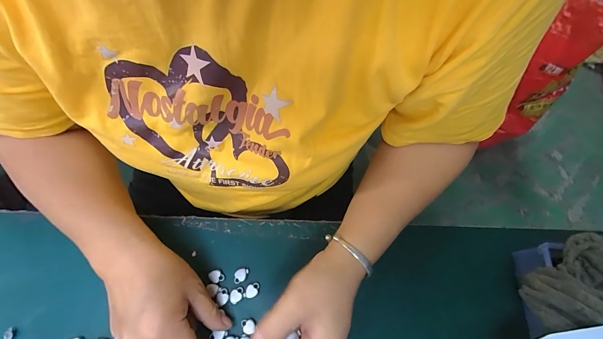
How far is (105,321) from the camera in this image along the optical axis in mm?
276

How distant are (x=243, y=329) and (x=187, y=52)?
0.256 m

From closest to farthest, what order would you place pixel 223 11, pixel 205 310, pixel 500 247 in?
pixel 223 11
pixel 205 310
pixel 500 247

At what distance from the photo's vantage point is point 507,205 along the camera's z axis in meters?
1.117

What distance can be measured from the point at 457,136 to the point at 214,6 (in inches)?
8.67

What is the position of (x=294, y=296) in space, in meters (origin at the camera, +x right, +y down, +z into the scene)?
(-0.006, 0.100, 0.214)

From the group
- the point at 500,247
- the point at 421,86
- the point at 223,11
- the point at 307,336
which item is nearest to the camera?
the point at 223,11

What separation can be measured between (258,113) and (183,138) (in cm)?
7.5

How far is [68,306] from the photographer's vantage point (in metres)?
0.278

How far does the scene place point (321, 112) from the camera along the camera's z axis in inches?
6.92

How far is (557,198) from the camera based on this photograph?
1125 millimetres

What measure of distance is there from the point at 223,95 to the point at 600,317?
13.22 inches

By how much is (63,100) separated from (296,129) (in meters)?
0.170

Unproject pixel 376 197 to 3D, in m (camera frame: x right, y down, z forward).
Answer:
(0.076, 0.029, 0.276)

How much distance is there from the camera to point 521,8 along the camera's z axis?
0.135m

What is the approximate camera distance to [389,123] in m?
0.259

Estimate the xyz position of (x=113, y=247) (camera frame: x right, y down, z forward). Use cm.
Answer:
(-16.4, 6.8, 23.7)

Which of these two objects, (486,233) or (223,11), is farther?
(486,233)

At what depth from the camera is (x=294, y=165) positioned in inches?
8.46

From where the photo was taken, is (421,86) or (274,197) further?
(274,197)

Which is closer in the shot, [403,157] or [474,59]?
[474,59]

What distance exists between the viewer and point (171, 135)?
227 mm
